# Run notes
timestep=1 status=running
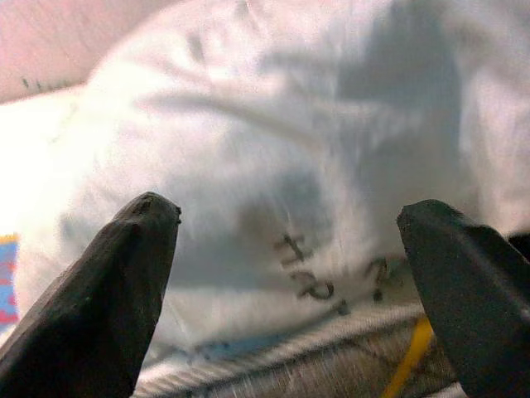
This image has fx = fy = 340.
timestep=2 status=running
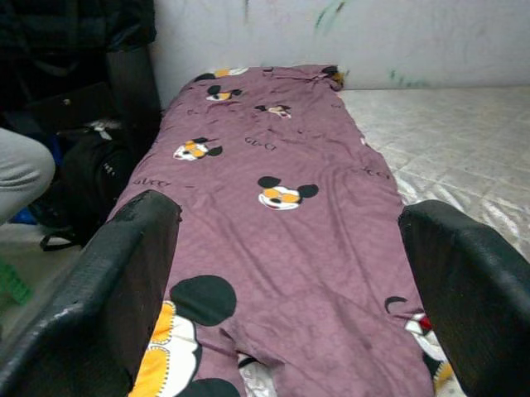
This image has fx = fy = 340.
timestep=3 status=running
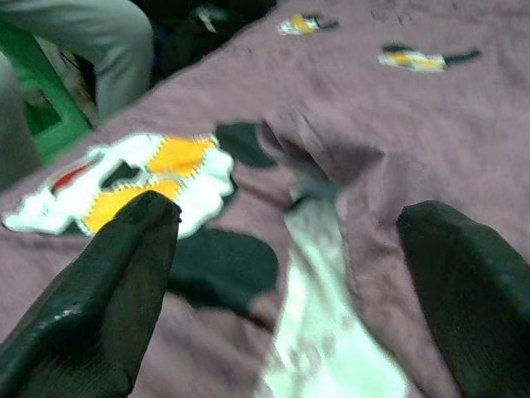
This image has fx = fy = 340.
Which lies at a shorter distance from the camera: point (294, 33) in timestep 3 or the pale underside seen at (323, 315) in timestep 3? pale underside seen at (323, 315) in timestep 3
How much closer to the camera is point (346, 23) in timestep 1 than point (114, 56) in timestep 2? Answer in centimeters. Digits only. 93
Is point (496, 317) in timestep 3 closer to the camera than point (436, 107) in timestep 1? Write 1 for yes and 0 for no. 1
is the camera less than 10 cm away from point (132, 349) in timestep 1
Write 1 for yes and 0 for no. 1
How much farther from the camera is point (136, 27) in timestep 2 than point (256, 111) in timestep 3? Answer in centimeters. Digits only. 63
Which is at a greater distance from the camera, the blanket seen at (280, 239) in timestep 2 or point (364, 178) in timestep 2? point (364, 178) in timestep 2
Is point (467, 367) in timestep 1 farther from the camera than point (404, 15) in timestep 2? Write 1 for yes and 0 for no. 0
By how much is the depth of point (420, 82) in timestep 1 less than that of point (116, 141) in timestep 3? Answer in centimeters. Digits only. 23
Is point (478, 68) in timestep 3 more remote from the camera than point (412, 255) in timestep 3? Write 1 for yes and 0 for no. 1
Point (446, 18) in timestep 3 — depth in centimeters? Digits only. 65
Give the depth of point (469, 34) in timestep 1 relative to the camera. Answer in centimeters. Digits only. 13
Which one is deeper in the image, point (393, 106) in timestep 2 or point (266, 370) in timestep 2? point (393, 106) in timestep 2
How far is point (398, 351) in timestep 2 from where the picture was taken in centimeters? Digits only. 41
